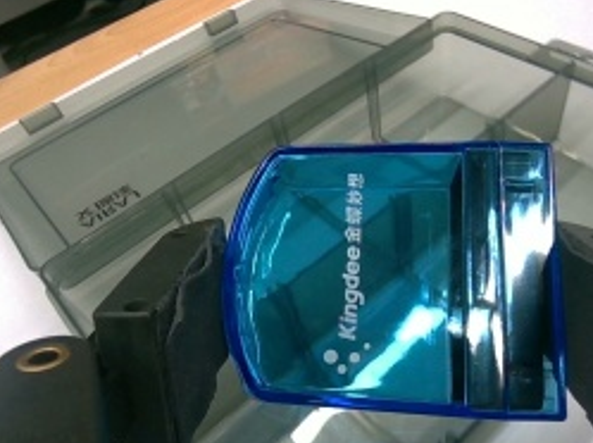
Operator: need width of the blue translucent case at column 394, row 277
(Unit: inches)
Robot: My estimate is 2.5 in.
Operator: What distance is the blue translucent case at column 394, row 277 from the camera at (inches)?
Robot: 3.9 in, roughly.
